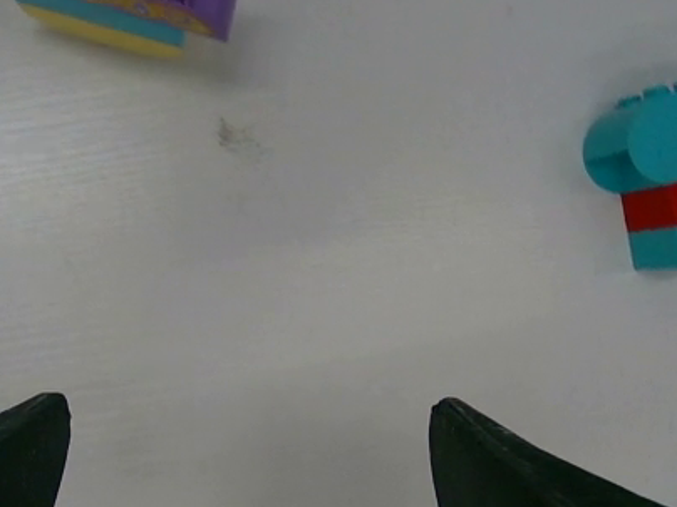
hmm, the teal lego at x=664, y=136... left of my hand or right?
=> right
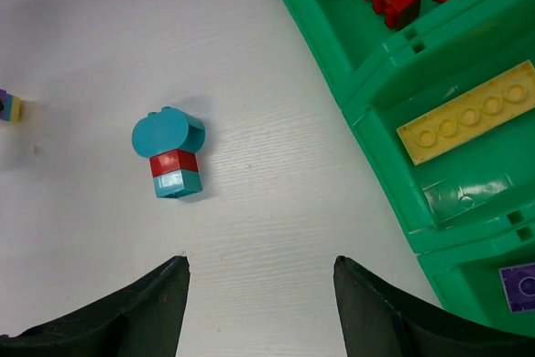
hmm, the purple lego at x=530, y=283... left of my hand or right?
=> right
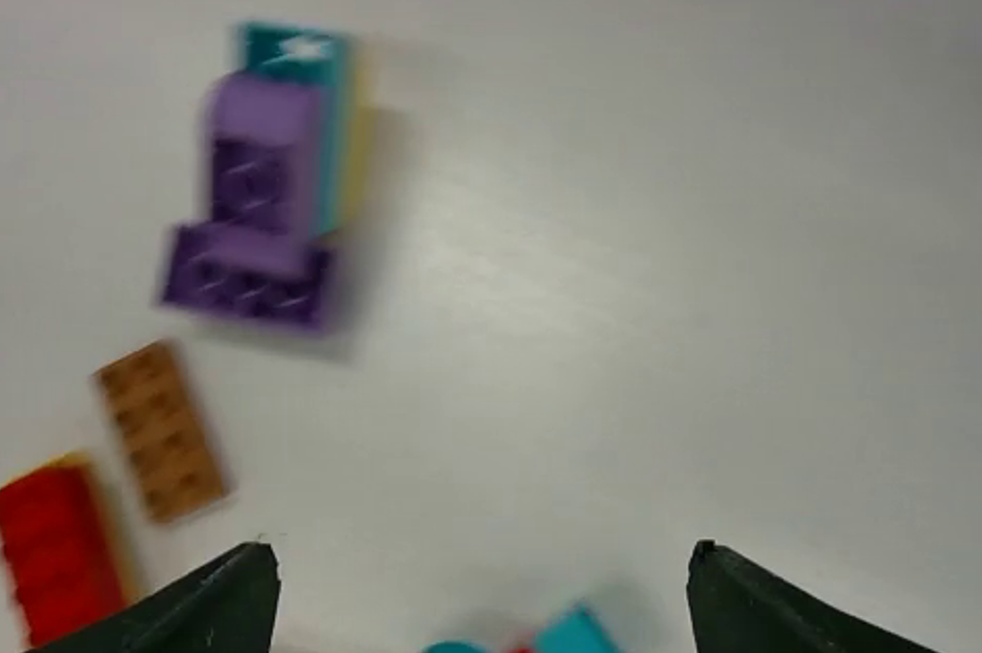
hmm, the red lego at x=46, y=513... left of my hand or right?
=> left
